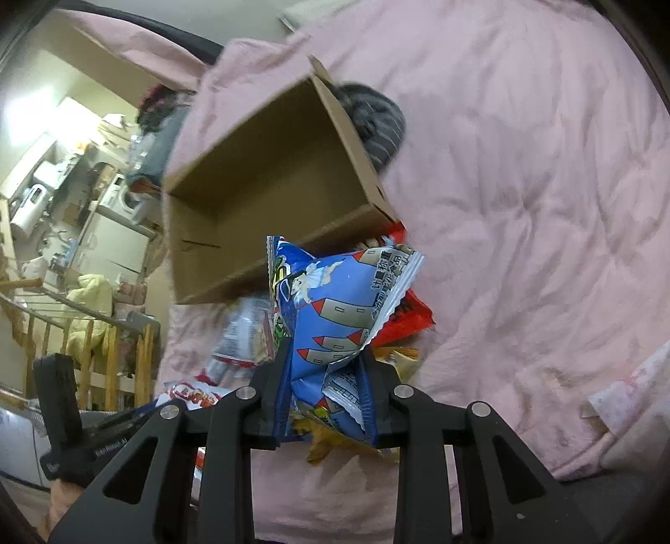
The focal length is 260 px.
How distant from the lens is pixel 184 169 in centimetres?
37.0

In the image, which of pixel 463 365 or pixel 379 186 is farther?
pixel 379 186

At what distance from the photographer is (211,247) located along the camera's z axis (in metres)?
0.384

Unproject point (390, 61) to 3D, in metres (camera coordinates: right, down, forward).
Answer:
(0.133, -0.438, 0.370)

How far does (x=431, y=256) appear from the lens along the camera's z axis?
0.225 metres

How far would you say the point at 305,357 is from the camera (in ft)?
0.315

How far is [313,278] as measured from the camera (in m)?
0.104

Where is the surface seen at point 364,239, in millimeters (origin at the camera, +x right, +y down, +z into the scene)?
(37, -37, 237)

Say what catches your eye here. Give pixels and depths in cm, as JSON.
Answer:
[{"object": "blue snack bag", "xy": [339, 317], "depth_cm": 9.5}, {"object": "grey striped cloth", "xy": [372, 121], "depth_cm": 28.6}, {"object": "wooden railing", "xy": [112, 363], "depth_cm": 115.4}]

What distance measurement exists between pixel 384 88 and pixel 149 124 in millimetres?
942

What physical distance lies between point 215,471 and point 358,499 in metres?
0.183

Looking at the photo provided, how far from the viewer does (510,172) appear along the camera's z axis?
19.6 cm

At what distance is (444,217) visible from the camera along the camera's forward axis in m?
0.230

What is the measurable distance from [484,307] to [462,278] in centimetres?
3.3

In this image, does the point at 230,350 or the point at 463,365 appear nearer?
the point at 463,365

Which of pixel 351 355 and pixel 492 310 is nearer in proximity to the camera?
pixel 351 355

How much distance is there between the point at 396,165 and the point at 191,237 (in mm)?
307

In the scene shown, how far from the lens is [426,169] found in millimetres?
259
